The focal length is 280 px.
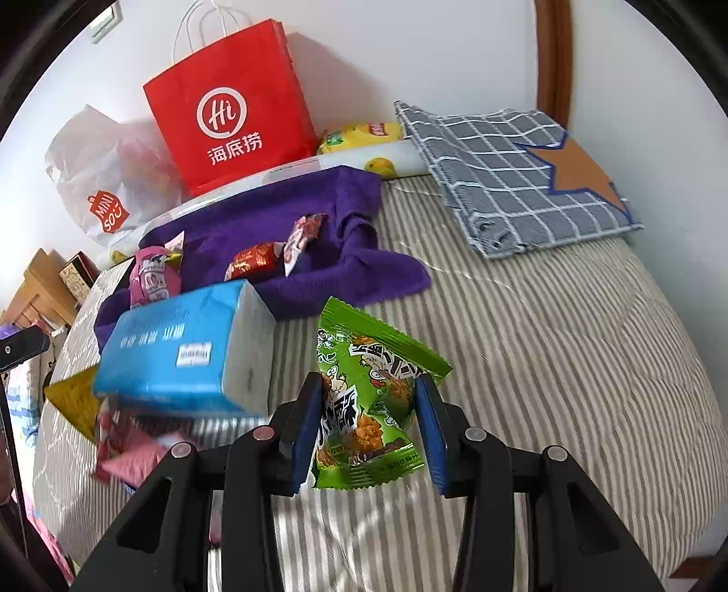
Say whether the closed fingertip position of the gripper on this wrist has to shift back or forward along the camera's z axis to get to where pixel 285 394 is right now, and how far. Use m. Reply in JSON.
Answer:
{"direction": "forward", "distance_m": 0.052}

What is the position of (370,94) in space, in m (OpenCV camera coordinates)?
(0.000, -0.374, 0.383)

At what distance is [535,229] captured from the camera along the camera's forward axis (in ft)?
0.72

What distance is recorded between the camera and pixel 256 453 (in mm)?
66

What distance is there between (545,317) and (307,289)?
184mm

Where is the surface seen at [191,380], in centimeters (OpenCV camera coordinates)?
(-10.1, 4.0, 13.1)

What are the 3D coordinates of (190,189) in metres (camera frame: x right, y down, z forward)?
(-0.309, -0.208, 0.376)

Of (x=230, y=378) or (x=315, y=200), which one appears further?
(x=315, y=200)

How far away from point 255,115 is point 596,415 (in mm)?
496

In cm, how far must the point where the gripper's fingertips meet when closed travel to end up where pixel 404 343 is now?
2.6

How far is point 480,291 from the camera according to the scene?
213mm

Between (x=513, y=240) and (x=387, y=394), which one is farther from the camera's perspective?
(x=513, y=240)

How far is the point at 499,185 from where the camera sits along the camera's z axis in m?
0.26

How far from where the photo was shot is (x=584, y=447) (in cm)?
12.2

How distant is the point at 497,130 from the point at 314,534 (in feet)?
1.65

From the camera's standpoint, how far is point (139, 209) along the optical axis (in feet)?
1.11

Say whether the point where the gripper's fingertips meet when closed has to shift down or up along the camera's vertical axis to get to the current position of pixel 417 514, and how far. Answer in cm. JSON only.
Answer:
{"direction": "down", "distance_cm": 7.5}

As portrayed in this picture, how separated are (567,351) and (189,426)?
0.29 meters

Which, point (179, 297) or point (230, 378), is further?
point (179, 297)

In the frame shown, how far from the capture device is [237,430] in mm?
166

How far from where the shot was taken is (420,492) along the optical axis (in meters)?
0.13

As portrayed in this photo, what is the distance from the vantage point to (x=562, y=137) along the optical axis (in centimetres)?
29.0

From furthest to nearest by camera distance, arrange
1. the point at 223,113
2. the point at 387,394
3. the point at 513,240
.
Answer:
the point at 223,113
the point at 513,240
the point at 387,394

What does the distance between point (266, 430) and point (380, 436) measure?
42 millimetres

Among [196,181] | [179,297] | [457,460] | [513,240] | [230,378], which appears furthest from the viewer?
[196,181]

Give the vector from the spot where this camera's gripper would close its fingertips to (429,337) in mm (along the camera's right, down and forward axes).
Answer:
(40, -17, 65)

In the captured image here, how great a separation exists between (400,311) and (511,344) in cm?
8.7
